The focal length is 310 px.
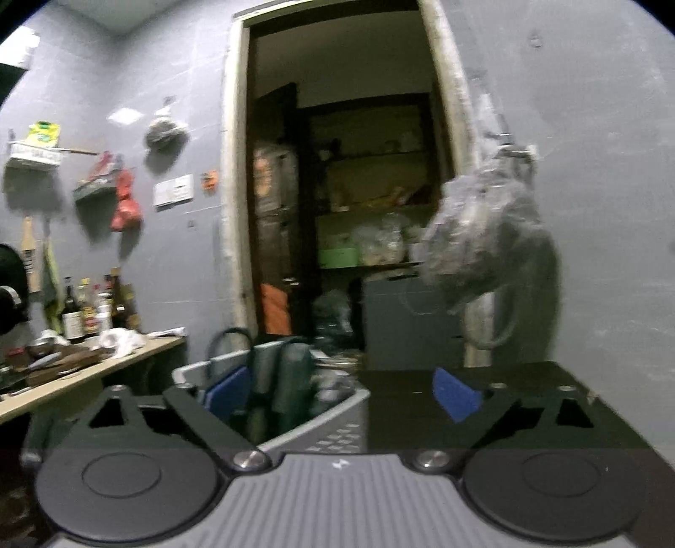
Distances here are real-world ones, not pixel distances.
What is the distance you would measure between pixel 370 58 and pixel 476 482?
81.85 inches

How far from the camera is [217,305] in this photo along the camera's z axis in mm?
961

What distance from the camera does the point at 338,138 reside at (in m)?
2.047

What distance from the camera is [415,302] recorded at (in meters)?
1.183

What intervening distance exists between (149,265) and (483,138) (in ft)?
3.736

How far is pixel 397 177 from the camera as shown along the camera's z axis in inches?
78.37

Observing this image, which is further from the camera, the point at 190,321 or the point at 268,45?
the point at 268,45

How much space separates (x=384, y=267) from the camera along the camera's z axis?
2.067m

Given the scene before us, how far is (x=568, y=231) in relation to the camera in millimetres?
478

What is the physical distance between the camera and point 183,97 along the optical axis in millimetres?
888

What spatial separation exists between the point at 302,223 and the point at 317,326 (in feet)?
1.985

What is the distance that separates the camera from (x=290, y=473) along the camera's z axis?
0.050 meters

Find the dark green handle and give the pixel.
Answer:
(292, 374)

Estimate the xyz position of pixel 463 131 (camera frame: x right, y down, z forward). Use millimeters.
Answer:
(349, -470, 767)

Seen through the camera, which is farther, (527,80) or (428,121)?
(428,121)

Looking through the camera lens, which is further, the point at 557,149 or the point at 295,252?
the point at 295,252

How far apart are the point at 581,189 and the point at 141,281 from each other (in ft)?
4.340

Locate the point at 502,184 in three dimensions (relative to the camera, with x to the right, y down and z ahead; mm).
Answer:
(298, -205, 503)
